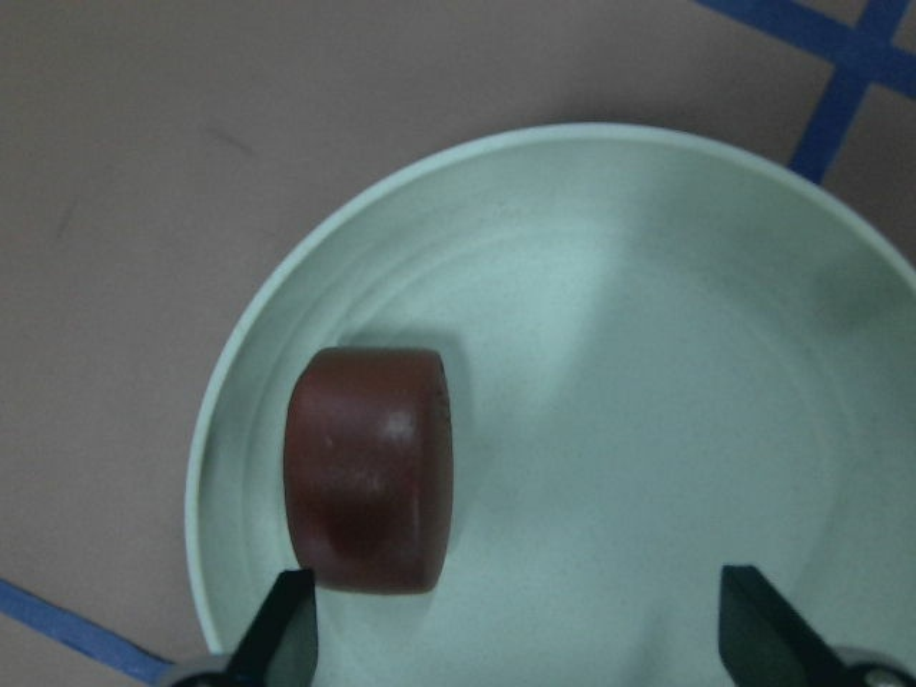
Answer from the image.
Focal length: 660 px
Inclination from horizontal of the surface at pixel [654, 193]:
48 deg
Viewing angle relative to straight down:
8 deg
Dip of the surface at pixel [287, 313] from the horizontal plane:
58 deg
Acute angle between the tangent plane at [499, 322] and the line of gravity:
88 deg
